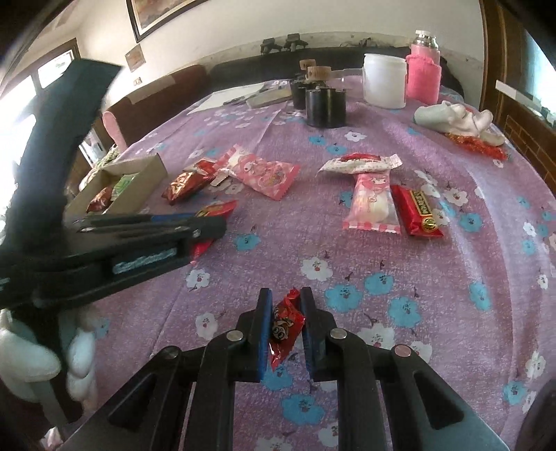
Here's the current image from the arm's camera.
The spot at (262, 313) is at a depth of 3.6 in.
The depth of the spot at (287, 230) is 6.5 in.
The camera sees the spot at (359, 129) at a depth of 9.8 in.
The distance from the spot at (222, 326) to the spot at (111, 318) is 4.5 in.
The spot at (383, 71) sits 10.0 in from the camera.
The vector from the spot at (262, 313) to the spot at (383, 71) has a length of 16.0 in.
